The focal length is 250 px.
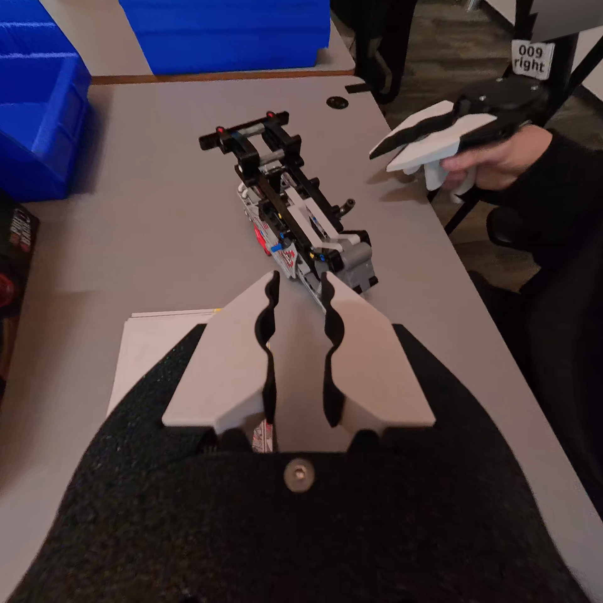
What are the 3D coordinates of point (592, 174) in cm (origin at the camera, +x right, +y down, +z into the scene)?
(29.0, -12.6, 25.2)

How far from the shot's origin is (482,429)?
0.06 meters

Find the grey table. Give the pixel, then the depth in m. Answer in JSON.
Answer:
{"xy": [156, 169], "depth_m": 0.315}

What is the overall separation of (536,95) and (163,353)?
40.6 cm

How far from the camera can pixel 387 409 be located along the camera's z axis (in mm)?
67

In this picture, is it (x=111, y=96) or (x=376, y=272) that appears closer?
(x=376, y=272)

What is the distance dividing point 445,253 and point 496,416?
0.17 meters

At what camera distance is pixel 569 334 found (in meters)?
0.24

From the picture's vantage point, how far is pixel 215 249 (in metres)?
0.27

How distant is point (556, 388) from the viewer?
9.38 inches

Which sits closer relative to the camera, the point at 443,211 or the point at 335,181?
the point at 335,181

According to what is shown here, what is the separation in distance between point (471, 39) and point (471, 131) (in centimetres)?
320.2

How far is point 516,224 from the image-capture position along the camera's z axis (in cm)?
35.6

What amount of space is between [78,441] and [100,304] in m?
0.12

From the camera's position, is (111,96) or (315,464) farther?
(111,96)

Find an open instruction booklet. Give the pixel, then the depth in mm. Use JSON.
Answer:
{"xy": [156, 342], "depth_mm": 226}

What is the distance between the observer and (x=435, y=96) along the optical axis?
1.78 m

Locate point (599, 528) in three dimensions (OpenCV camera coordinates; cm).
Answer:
(22.0, 16.8, 18.7)

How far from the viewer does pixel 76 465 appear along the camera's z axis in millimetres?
185
